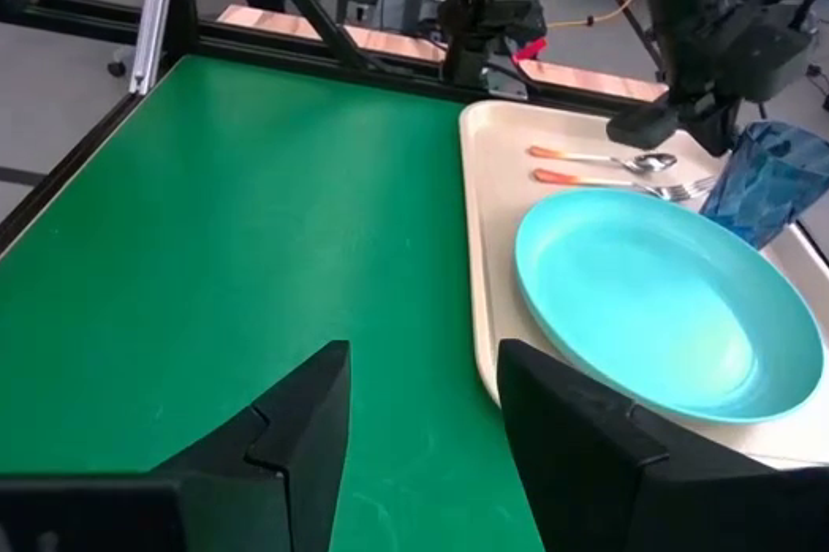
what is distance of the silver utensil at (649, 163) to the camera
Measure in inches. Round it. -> Approximately 24 in.
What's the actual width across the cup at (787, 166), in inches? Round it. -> Approximately 3 in.
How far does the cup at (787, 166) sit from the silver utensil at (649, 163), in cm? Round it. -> Approximately 17 cm.
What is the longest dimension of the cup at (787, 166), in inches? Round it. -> Approximately 4 in.
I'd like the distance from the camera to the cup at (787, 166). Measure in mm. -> Approximately 441 mm.
